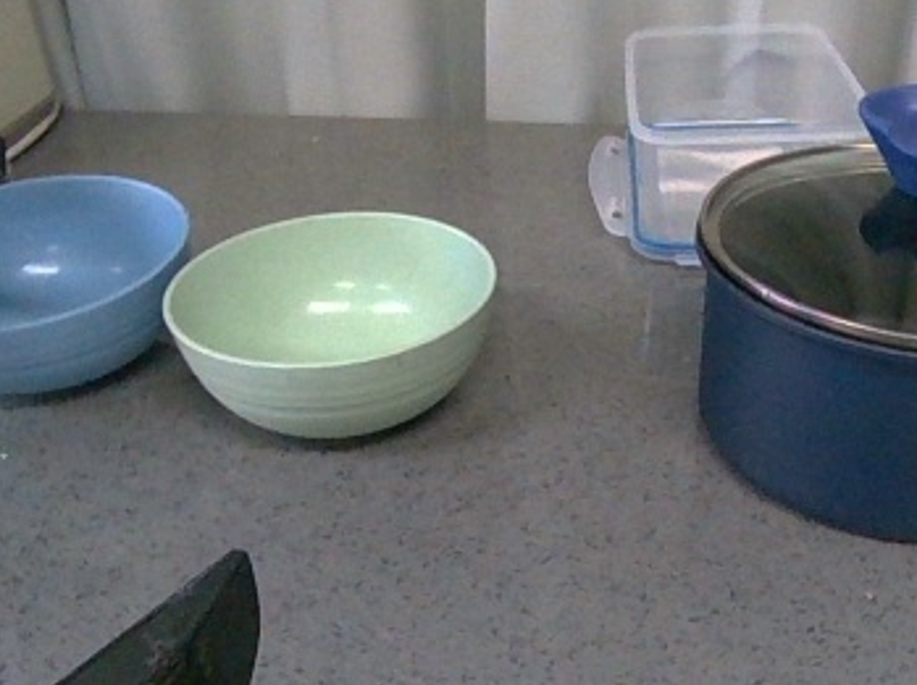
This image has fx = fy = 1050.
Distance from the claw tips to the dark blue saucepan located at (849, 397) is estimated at 0.268 metres.
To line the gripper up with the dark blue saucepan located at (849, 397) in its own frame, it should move 0.081 metres to the right and 0.123 metres down.
